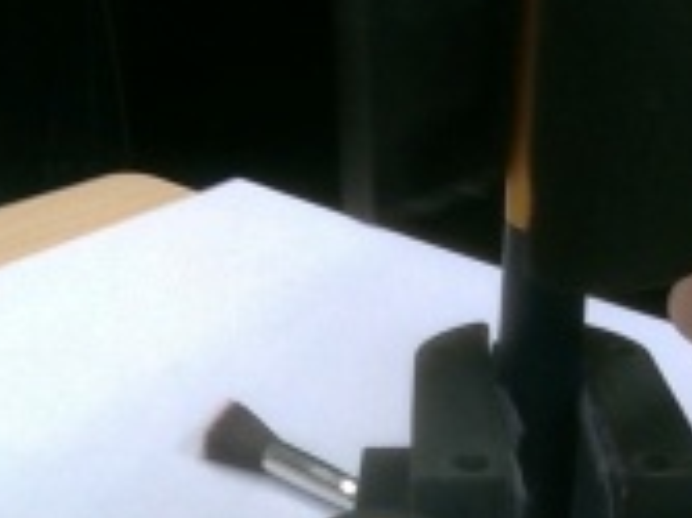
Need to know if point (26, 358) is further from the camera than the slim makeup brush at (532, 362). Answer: yes
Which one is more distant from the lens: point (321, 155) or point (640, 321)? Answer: point (321, 155)
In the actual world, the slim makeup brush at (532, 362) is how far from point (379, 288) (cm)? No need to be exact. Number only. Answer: 43
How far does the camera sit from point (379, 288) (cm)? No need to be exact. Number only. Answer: 52
